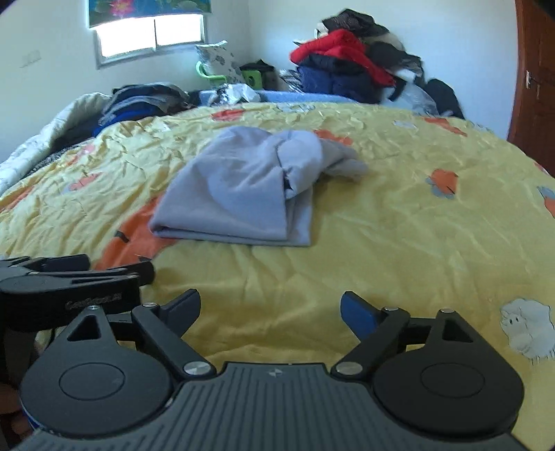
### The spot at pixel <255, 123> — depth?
50.3 cm

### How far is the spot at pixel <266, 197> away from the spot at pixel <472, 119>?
204.1 cm

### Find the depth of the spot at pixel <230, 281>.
18.4 cm

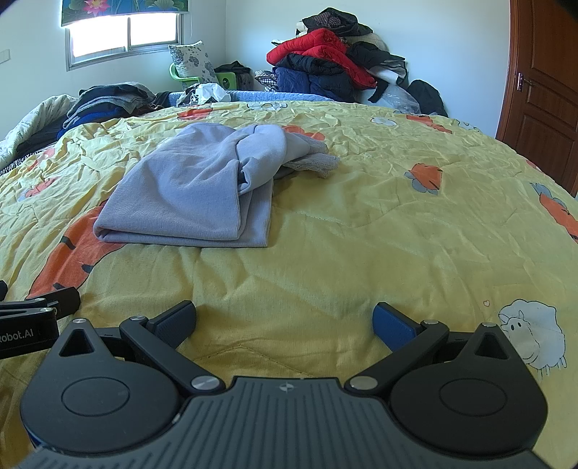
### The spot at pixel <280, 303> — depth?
14.8 cm

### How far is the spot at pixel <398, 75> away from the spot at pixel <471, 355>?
180.5 cm

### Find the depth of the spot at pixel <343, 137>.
39.4 cm

